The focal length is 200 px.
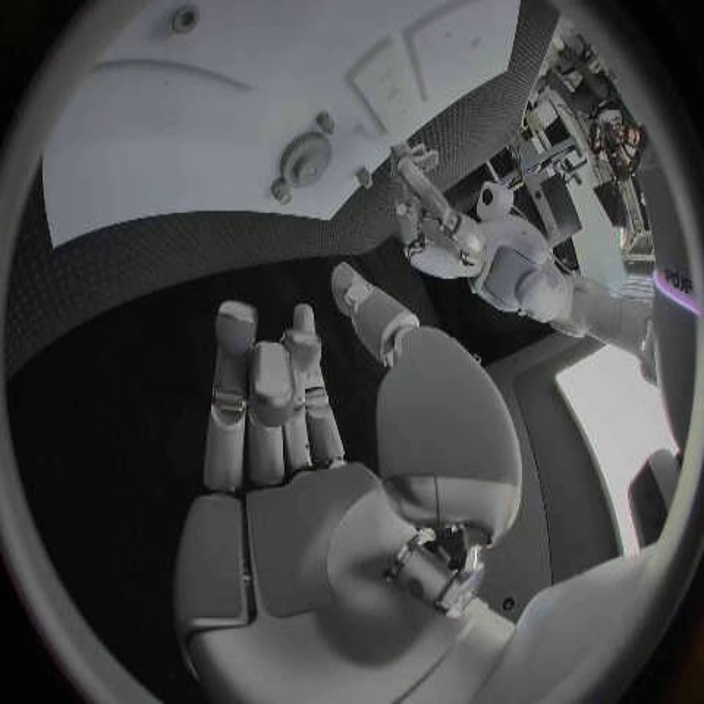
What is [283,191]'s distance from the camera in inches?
7.35

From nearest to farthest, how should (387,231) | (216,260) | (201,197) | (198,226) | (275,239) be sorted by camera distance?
(201,197) < (198,226) < (216,260) < (275,239) < (387,231)

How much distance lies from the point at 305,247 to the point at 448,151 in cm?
36.9

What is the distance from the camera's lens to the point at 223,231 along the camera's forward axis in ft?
0.64

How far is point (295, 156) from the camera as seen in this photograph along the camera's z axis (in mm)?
156

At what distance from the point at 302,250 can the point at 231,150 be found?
288 millimetres

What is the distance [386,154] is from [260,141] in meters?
0.21

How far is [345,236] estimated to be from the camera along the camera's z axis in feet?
1.59

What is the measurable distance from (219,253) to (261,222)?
0.07 metres

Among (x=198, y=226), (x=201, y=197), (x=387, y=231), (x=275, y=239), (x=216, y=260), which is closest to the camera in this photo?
(x=201, y=197)

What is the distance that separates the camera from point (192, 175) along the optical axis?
0.11 meters

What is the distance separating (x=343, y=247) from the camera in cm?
54.5

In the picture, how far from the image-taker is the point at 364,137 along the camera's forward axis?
0.19m

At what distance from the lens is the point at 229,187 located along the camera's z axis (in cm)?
14.9

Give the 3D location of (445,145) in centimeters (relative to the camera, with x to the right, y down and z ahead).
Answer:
(20.5, -34.2, 29.7)

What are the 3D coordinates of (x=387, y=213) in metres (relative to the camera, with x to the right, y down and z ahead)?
(0.118, -0.314, 0.506)

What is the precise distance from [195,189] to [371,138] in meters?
0.21

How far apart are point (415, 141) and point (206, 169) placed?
1.038ft

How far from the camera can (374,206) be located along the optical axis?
1.357 ft

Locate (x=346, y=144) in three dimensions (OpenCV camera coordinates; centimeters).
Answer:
(0.0, -20.4, 19.3)

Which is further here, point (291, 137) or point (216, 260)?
point (216, 260)

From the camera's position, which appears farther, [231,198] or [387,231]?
[387,231]

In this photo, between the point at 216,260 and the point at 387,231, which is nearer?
the point at 216,260
